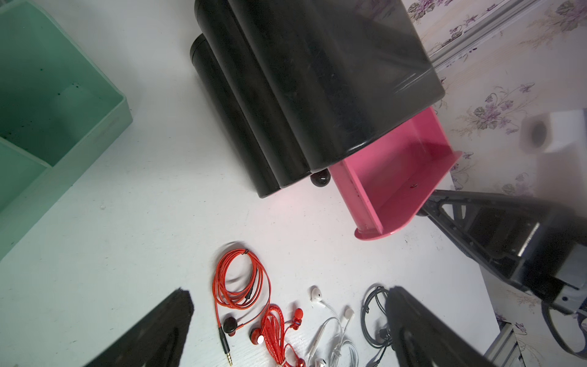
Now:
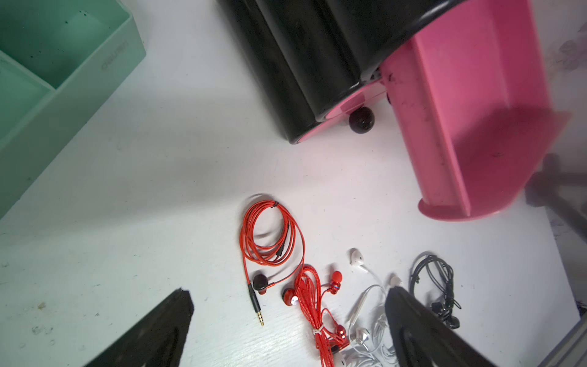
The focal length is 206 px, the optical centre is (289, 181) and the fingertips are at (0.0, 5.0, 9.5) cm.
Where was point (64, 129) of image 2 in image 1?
[52, 196]
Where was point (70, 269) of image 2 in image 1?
[47, 329]
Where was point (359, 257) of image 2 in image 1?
[318, 294]
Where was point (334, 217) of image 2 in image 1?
[297, 259]
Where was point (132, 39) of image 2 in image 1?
[122, 114]
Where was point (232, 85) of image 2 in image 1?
[210, 146]
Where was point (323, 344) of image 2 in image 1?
out of view
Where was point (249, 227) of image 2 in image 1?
[221, 274]
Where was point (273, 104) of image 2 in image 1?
[245, 163]
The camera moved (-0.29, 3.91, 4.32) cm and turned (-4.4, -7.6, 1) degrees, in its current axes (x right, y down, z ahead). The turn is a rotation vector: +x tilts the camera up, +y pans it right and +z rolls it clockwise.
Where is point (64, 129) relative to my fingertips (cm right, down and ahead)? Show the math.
In image 1: (52, 196)
Lens distortion: small, but non-square pixels can throw off triangulation
Depth by eye ≈ 16.3 cm
Right of the camera ≈ -17.9 cm
Down from the camera ≈ -3.8 cm
From the fingertips = (right, down, depth) - fingertips = (-17.9, -3.8, 16.3) - (0.0, 5.0, 9.5) = (-17.9, -8.8, 6.8) cm
If I closed now, would that point be between the fingertips? no
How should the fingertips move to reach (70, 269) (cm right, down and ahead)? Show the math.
In image 1: (47, 329)
Lens distortion: small
Without the rotation = (47, 329) rotated by (4.4, 7.6, -1) degrees = (114, 293)
Shift in x = 114 - 70 = 44 px
Pixels from centre = 114 - 289 = -175 px
Depth = (focal length × move right - pixels from centre × move ahead) / shift = (206 × (-0.29) - (-175) × 4.32) / 44 = (-59.74 - (-756)) / 44 = 696.26 / 44 = 15.8 cm
Right of the camera ≈ -16.9 cm
Down from the camera ≈ 6.4 cm
From the fingertips = (right, down, depth) - fingertips = (-16.9, 6.4, 15.8) - (0.0, 5.0, 9.5) = (-16.9, 1.4, 6.3) cm
If I closed now, would that point be between the fingertips? no
